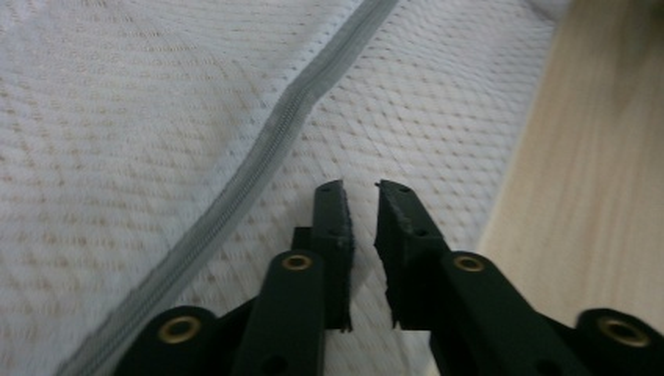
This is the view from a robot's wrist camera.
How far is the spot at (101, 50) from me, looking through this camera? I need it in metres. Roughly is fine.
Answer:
0.13 metres
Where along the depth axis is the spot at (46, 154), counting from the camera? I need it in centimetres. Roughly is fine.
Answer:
11 centimetres
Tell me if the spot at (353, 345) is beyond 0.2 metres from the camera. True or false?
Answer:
false
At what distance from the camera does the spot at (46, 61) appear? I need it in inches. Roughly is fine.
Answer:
5 inches
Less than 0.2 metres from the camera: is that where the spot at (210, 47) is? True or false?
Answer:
true
